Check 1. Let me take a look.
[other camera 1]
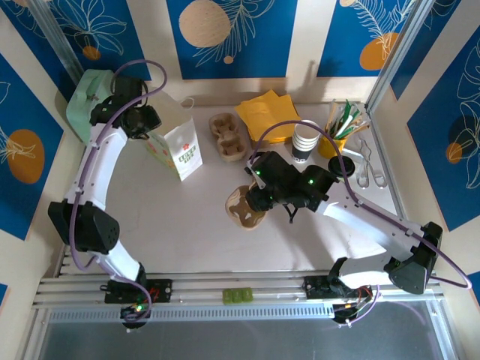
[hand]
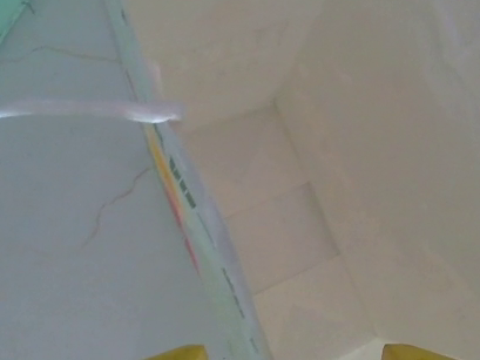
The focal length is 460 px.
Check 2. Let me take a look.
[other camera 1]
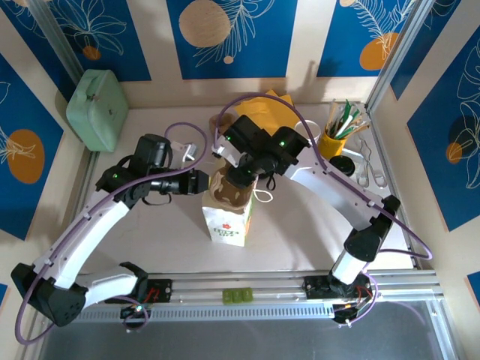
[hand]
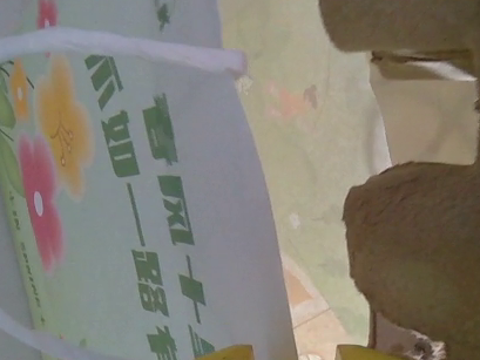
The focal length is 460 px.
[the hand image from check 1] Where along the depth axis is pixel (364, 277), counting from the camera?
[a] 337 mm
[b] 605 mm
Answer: a
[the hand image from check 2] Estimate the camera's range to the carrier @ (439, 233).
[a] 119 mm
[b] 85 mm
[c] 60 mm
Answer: b
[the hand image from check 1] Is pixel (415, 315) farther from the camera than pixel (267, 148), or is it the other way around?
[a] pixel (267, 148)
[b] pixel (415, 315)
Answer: a
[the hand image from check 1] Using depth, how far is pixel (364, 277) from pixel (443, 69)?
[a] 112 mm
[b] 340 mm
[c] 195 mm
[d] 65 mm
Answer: c
